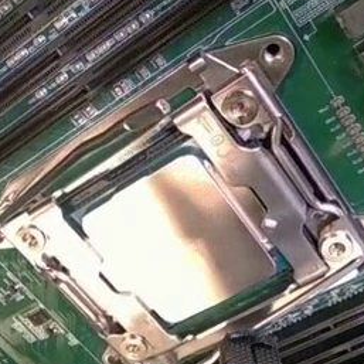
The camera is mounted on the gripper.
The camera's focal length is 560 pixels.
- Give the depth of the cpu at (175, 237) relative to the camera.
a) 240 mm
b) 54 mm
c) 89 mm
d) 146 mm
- d
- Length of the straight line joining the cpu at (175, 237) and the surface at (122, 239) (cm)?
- 1.4 cm
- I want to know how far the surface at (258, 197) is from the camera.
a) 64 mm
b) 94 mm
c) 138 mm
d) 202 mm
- c
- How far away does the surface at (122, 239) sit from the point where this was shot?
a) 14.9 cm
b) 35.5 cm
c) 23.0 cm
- a
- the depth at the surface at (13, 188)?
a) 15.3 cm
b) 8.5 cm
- a
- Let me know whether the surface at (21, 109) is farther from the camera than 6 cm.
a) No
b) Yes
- b
